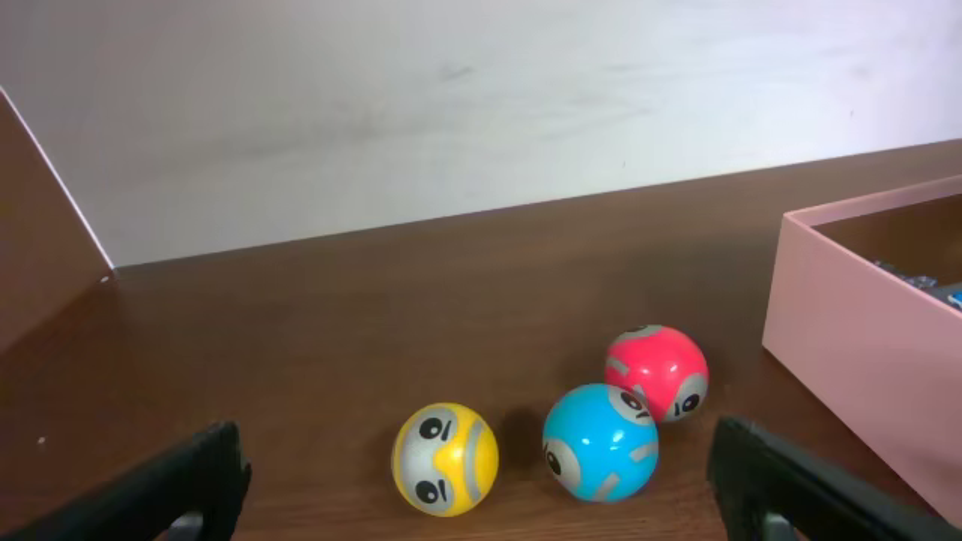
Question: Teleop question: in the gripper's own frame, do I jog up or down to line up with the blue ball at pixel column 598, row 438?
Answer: down

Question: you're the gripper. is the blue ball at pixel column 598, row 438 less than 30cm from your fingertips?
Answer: yes

